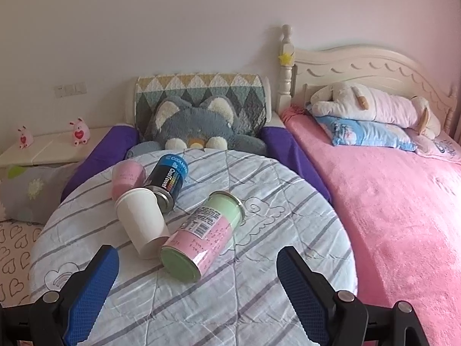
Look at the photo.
Q1. First claim: the white paper cup at (x=138, y=212) is nearer the camera than the grey cat plush. Second claim: the grey cat plush is nearer the camera than the white paper cup at (x=138, y=212). Which is true, the second claim or the first claim?
A1. the first claim

Q2. If a function returns true when its first argument is nearer the camera, does `check(the white paper cup at (x=138, y=212), the grey cat plush)` return true?
A2. yes

Q3. To put the purple cushion at (x=113, y=148) at the image centre by sliding the object itself, should it move left or right?
A3. right

